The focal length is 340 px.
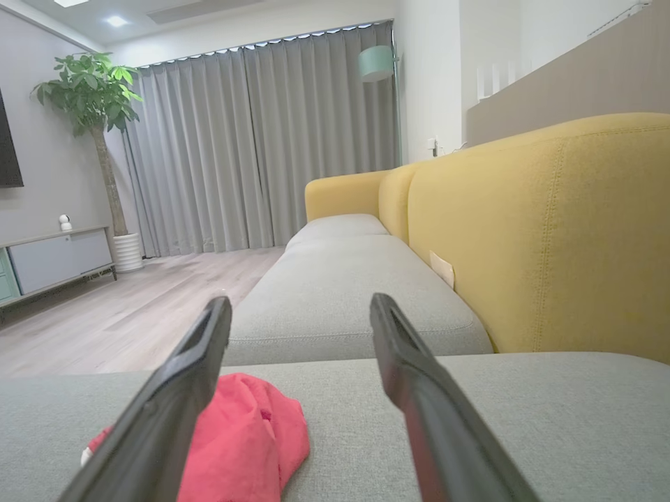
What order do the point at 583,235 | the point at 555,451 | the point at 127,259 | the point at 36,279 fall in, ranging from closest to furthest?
1. the point at 555,451
2. the point at 583,235
3. the point at 36,279
4. the point at 127,259

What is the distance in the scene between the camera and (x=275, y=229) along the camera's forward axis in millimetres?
3954

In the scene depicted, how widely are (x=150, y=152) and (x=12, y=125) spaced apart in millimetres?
1464

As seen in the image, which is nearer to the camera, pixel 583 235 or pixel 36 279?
pixel 583 235

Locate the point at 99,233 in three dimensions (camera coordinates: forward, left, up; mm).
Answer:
(2737, 2011, 155)

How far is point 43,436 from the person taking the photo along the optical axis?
32.4 cm

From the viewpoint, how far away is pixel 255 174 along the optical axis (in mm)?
3829

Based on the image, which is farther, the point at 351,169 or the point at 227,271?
the point at 351,169

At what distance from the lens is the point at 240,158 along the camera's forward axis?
12.477ft

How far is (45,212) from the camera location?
2616 millimetres

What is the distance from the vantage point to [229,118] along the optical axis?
12.233 ft

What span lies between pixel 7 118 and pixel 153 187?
1649 mm

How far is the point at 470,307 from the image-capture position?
81.9cm

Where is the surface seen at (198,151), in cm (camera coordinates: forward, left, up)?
(378.9, 152.8, 111.6)

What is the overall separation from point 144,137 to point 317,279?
12.403 ft

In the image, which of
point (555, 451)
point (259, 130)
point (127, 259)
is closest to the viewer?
point (555, 451)

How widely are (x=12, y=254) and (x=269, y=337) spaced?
2259 mm

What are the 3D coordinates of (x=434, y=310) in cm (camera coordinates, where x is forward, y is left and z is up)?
(71.4, -20.0, -12.2)

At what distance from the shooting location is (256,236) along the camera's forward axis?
13.000 feet

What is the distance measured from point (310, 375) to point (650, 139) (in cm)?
58.4

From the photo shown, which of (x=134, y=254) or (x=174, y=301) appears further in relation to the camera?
(x=134, y=254)

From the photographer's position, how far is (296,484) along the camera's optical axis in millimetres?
257

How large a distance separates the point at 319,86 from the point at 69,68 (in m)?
2.309
